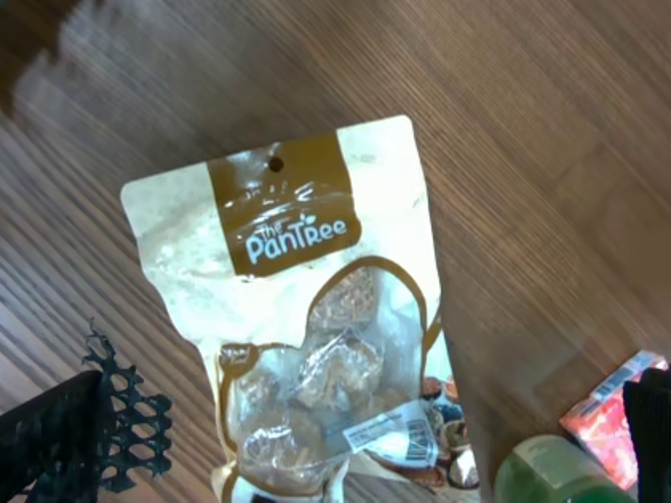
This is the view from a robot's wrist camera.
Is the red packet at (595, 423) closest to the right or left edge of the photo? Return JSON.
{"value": "right"}
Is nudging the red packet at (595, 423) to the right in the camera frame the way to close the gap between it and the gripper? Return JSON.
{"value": "no"}
